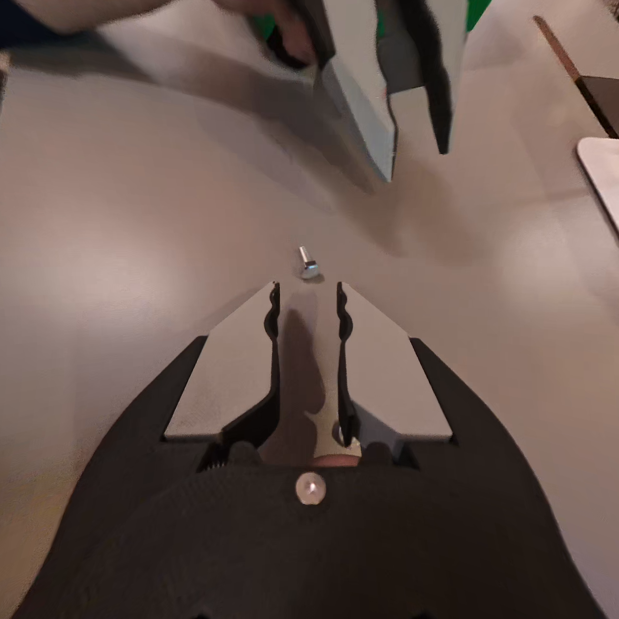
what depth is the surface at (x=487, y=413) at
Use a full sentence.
Seen from the camera, the surface at (x=487, y=413) lies at a depth of 0.068 meters.
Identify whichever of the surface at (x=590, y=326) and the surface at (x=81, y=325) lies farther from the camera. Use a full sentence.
Between the surface at (x=590, y=326) and the surface at (x=81, y=325), the object deeper in the scene is the surface at (x=590, y=326).
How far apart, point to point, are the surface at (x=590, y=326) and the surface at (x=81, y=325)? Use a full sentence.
The surface at (x=590, y=326) and the surface at (x=81, y=325) sit about 0.366 meters from each other.
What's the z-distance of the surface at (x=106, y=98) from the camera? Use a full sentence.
The distance between the lens and the surface at (x=106, y=98) is 0.200 meters.
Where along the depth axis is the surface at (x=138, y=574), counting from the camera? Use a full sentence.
The depth of the surface at (x=138, y=574) is 0.040 meters.
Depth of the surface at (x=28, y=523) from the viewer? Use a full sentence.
The distance between the camera and the surface at (x=28, y=523) comes out to 0.119 meters.
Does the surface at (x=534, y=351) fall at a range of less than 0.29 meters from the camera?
yes
